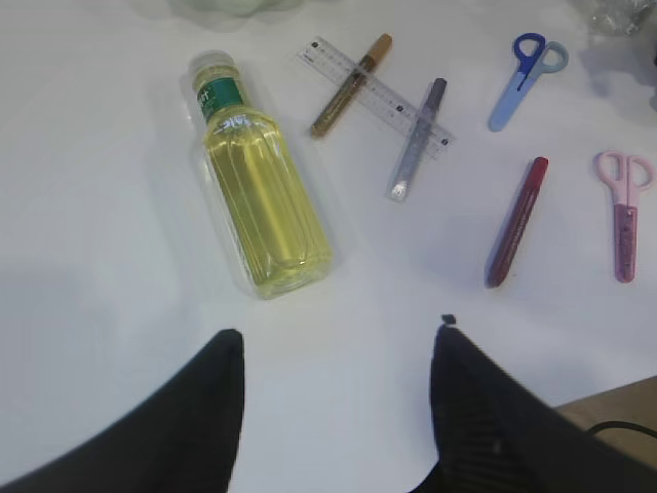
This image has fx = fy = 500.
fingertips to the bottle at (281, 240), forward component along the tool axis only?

224 millimetres

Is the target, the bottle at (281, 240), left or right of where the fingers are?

left

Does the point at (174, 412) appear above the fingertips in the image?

no

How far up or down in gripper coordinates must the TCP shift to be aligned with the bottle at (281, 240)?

down 61 millimetres

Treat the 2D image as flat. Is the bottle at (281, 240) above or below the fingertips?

above

